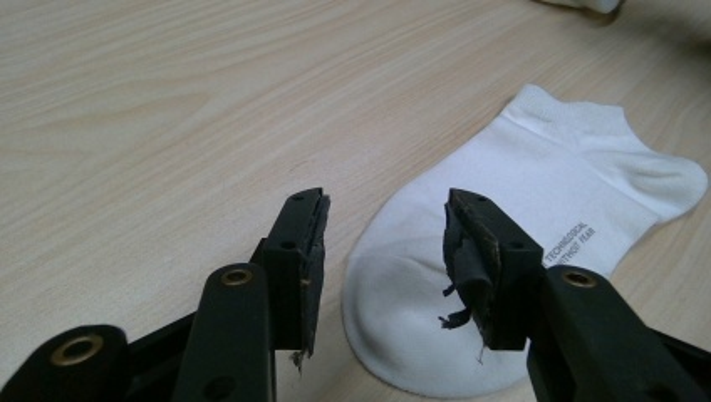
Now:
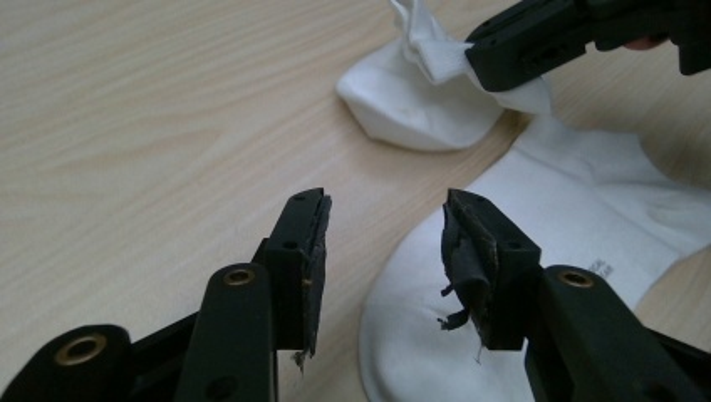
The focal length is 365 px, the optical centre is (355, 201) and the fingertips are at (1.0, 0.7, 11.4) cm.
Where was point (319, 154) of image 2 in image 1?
[308, 119]
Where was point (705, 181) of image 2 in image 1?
[688, 152]
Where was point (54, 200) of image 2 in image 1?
[40, 155]
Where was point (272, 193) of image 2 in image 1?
[260, 154]
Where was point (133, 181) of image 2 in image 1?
[120, 140]
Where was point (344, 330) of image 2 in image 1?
[328, 283]
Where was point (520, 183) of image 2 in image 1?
[506, 150]
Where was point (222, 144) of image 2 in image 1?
[211, 108]
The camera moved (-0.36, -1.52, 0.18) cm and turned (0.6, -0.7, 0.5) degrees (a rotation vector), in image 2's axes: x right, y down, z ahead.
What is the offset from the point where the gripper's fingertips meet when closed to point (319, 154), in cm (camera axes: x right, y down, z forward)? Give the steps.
Same point in image 1: (308, 119)
Lens distortion: small
Corrected for the turn = (308, 119) rotated by (-0.6, 0.7, -0.5) degrees = (312, 124)
Parallax in y = 124 - 154 = -30 px
Pixels from centre = 124 - 201 = -77 px
Depth = (focal length × move down - pixels from centre × move ahead) / parallax = (365 × (-1.52) - (-77) × 0.18) / (-30) = (-554.8 - (-13.86)) / (-30) = -540.94 / (-30) = 18.0 cm
Right of the camera = (x - centre x) × depth / focal length = (319 - 355) × 18.0 / 365 = -1.8 cm
Down from the camera = (y - centre y) × depth / focal length = (154 - 201) × 18.0 / 365 = -2.3 cm
Offset = (right, down, depth) - fingertips = (-1.8, -2.3, 18.0) - (1.0, 0.7, 11.4) = (-2.8, -3.0, 6.6) cm
Would closing now pinch that exact spot? no
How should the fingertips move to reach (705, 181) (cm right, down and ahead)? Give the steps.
Same point in image 1: (688, 152)
Lens distortion: small
Corrected for the turn = (688, 152) rotated by (-0.6, 0.7, -0.5) degrees = (695, 152)
Parallax in y = 152 - 181 = -29 px
Pixels from centre = 152 - 201 = -49 px
Depth = (focal length × move down - pixels from centre × move ahead) / parallax = (365 × (-1.52) - (-49) × 0.18) / (-29) = (-554.8 - (-8.82)) / (-29) = -545.98 / (-29) = 18.8 cm
Right of the camera ≈ 18.2 cm
Down from the camera ≈ -1.0 cm
Offset = (right, down, depth) - fingertips = (18.2, -1.0, 18.8) - (1.0, 0.7, 11.4) = (17.2, -1.7, 7.4) cm
Would closing now pinch that exact spot? no
